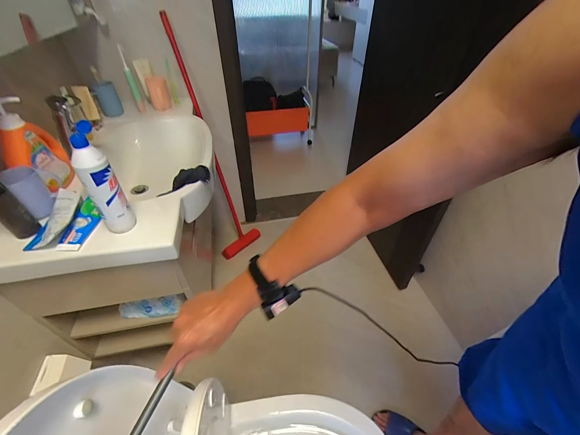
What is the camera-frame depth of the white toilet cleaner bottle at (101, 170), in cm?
56.4
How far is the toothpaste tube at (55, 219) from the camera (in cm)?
61.1
